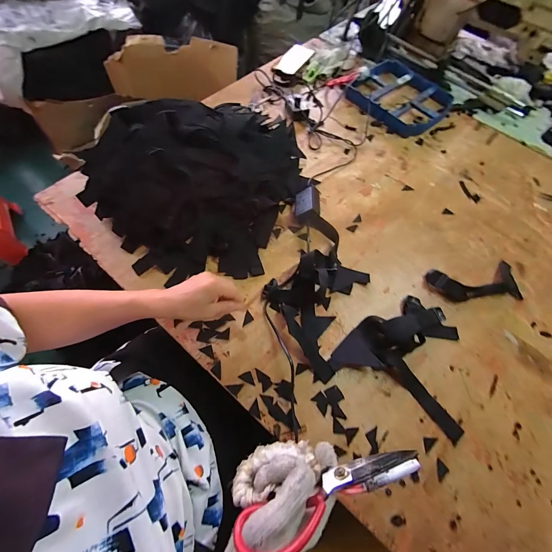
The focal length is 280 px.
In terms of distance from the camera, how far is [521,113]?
78.4 centimetres

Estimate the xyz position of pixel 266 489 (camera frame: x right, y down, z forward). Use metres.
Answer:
(-0.010, 0.233, 0.301)

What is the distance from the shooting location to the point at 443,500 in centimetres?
39.0

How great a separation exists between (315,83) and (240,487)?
3.062ft

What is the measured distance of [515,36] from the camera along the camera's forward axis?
2.622ft

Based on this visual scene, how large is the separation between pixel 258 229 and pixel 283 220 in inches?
2.28

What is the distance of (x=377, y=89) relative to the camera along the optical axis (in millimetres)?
783

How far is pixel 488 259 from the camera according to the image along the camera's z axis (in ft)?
1.88

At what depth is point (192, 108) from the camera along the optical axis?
0.48 metres

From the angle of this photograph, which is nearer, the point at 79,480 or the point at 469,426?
the point at 79,480

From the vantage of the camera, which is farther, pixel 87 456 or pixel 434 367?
pixel 434 367

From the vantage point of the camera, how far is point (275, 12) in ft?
4.15

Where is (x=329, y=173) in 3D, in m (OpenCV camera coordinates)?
(0.127, -0.240, 0.648)

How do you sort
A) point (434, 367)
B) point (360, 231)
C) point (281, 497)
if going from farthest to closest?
point (360, 231)
point (434, 367)
point (281, 497)

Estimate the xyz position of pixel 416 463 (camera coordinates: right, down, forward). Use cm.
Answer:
(14.2, 18.9, 27.9)

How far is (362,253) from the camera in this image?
0.56 meters

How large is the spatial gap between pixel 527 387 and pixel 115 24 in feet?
6.15

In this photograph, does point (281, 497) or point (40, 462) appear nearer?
point (40, 462)

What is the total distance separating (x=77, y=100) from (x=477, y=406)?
178.6 centimetres

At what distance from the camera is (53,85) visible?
1188 millimetres

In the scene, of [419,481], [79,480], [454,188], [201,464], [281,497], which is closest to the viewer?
[79,480]

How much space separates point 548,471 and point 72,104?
1.93m

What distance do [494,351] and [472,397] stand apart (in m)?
0.10
